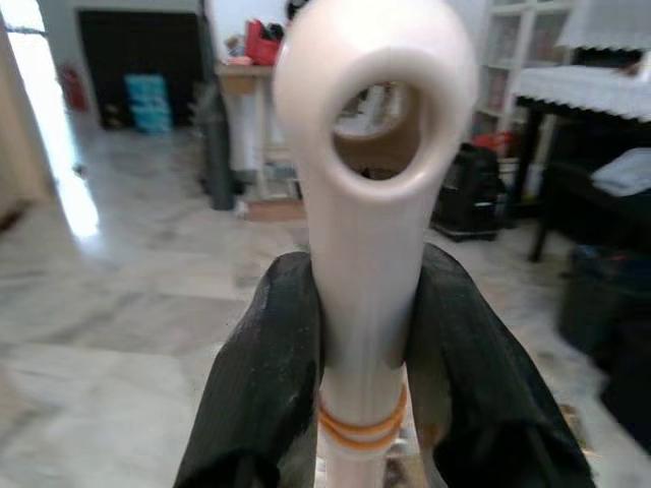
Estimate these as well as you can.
Depth to pixel <425, 159>, please. Answer in meters. Reply in plain English. Depth: 0.065 meters.
the camera and the broom handle at <364, 273> more than 0.1 meters apart? no
So how far is pixel <424, 205> from the broom handle at <364, 273>, in meters? Reply in plain English. Somewhere around 0.015 meters.
If you stretched a string from pixel <419, 344> straight to pixel <425, 159>, how long would it be, in meters? Reply in plain English. That's roughly 0.033 meters.
Identify the one closer to the camera: pixel <431, 199> or pixel <635, 441>. Reply in plain English. It's pixel <431, 199>.
